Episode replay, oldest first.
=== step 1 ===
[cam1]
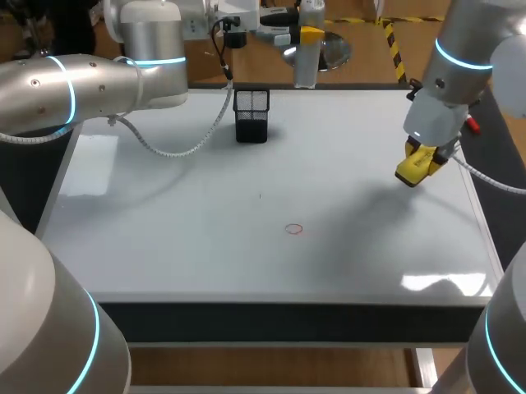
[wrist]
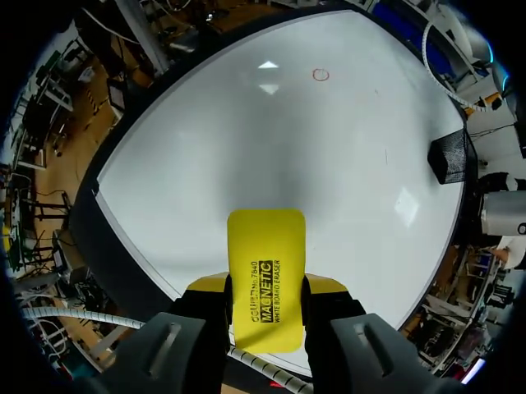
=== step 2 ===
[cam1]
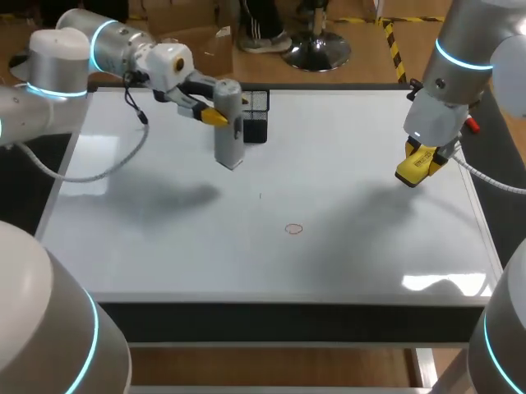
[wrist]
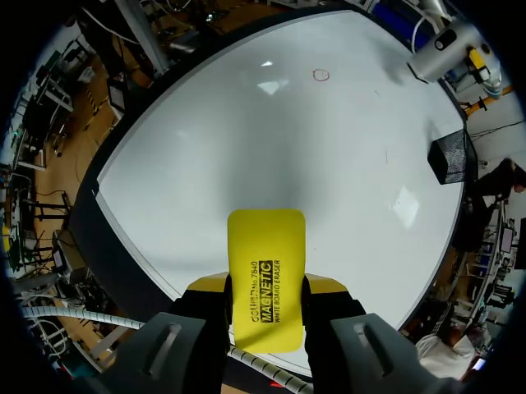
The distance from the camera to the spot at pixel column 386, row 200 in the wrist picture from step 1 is 8 inches.
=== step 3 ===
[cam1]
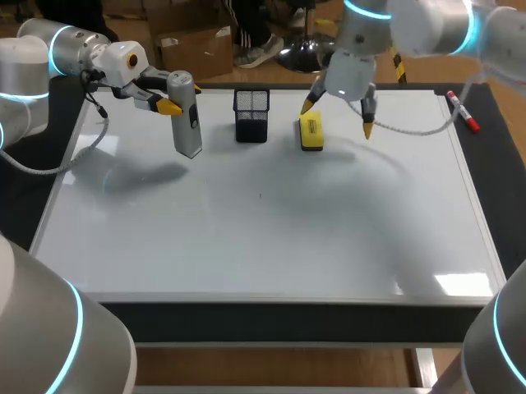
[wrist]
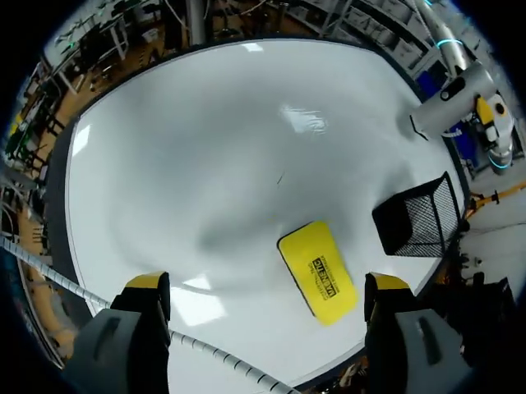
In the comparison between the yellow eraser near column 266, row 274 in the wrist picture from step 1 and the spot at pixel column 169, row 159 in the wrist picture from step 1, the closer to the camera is the yellow eraser near column 266, row 274 in the wrist picture from step 1.
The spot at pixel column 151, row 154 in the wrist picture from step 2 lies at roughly 7 inches from the camera.
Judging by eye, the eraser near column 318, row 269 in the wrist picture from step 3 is 6 inches from the camera.
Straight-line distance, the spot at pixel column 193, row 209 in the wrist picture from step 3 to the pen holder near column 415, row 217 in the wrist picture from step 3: 10 inches.
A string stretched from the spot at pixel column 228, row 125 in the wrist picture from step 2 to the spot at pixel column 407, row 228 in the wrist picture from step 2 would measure 12 inches.
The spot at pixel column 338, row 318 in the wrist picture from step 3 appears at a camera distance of 5 inches.
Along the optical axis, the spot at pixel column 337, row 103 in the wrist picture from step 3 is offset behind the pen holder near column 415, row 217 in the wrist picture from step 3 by 3 inches.
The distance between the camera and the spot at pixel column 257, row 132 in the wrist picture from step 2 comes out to 8 inches.
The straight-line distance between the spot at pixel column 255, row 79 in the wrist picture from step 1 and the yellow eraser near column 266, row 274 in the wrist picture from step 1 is 10 inches.
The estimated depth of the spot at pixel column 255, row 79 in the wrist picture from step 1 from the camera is 8 inches.
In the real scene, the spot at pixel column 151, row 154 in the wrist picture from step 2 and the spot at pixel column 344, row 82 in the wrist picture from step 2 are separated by 12 inches, point to point.
